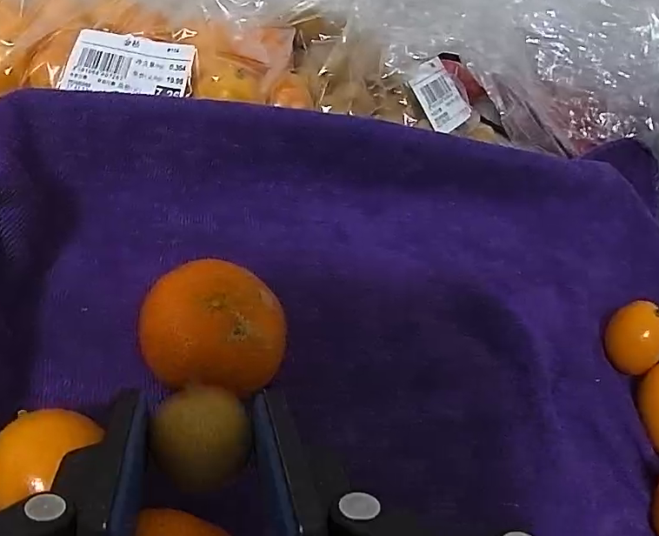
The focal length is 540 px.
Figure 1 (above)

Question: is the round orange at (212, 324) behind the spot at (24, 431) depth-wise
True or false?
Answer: True.

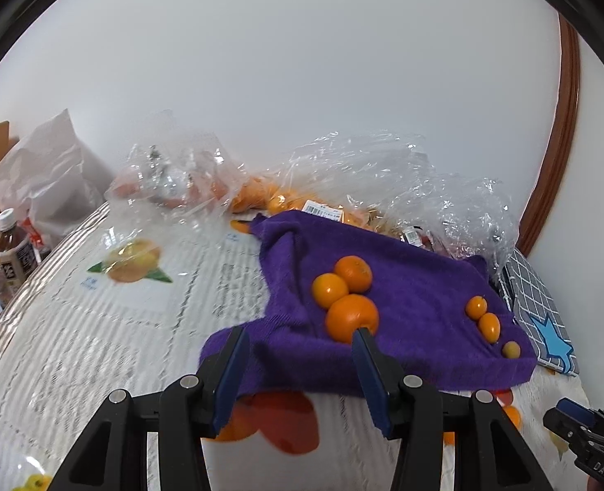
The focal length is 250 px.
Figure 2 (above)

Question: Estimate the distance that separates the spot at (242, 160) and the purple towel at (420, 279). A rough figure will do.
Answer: 352 millimeters.

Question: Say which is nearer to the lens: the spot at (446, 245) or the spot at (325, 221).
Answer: The spot at (325, 221).

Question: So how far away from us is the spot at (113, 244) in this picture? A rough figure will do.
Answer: 197 millimeters.

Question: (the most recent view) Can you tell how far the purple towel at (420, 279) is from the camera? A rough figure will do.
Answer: 339 millimeters.

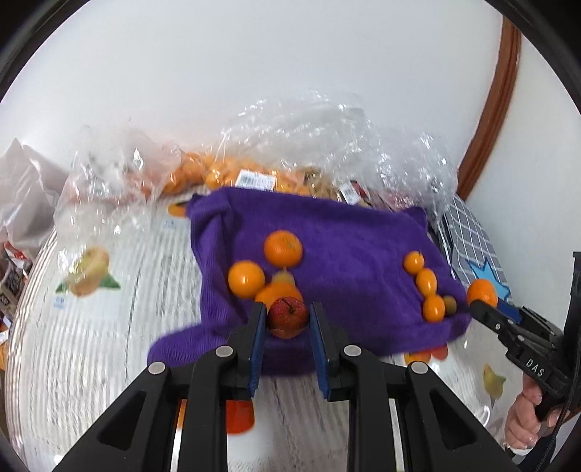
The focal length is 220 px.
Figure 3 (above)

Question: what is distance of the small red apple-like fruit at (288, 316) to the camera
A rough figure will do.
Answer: 109 millimeters.

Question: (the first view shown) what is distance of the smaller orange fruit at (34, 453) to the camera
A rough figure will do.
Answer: 98 millimeters.

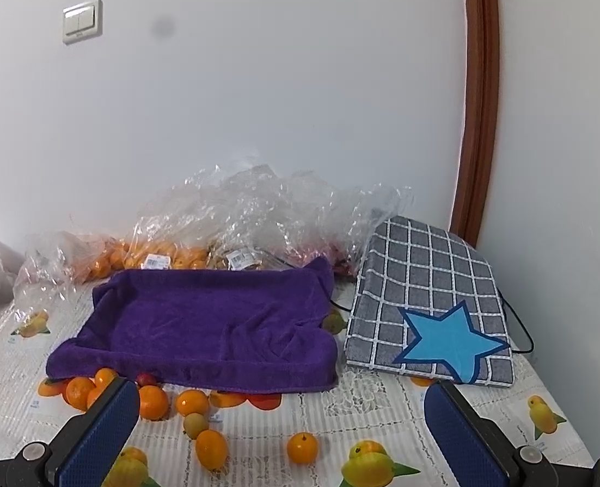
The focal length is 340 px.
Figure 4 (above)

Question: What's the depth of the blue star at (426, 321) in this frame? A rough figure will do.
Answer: 450 millimeters.

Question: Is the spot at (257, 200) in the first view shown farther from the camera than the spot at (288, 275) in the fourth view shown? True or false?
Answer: False.

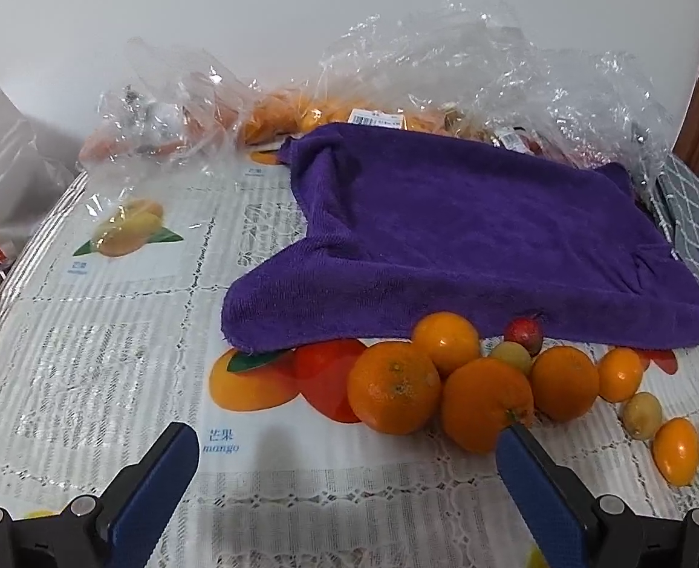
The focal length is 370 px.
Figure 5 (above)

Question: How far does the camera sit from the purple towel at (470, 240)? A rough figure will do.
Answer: 267 millimeters.

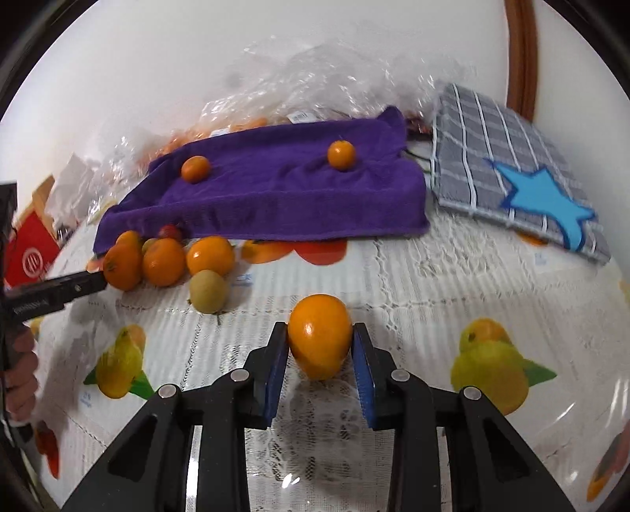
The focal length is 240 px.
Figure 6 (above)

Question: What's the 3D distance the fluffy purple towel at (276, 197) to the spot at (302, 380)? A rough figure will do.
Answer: 125 millimeters.

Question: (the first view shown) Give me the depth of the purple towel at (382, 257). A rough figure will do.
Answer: 218 millimeters.

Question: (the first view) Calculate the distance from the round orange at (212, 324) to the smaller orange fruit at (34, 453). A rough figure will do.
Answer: 56 millimeters.

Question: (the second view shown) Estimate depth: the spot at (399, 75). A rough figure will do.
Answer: 373 millimeters.

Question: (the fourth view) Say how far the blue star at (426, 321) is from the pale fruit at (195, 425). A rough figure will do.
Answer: 338 millimeters.

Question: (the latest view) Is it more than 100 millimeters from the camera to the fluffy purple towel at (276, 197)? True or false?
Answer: True.

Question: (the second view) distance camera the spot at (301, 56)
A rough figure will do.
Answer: 349 millimeters.

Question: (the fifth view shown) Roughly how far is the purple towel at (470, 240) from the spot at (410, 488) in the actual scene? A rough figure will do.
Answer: 186 millimeters.

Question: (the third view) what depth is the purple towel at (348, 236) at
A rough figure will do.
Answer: 320 millimeters.

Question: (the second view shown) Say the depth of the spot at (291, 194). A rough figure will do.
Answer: 381 millimeters.

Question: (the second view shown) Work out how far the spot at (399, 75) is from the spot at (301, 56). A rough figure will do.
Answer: 183 millimeters.

